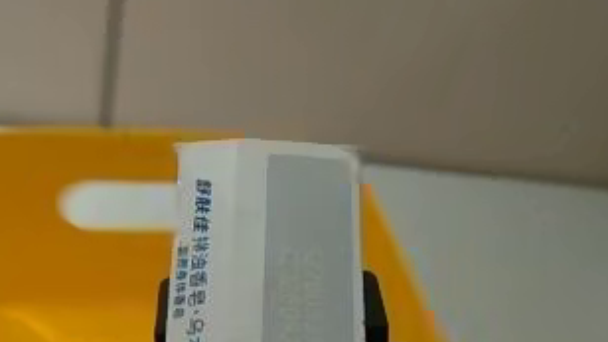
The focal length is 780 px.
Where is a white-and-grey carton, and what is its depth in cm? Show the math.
Pixel: (265, 297)
Endpoints: (167, 297), (361, 301)
Apparent span = √((361 − 167)² + (301 − 297)²) = 194 px
Actual span ≈ 3.7 cm
Distance = focal length × actual span / apparent span = 780 × 3.7 / 194 = 14.9 cm
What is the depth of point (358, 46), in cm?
49.1
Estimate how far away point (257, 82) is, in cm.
51.0
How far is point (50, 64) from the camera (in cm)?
50.2
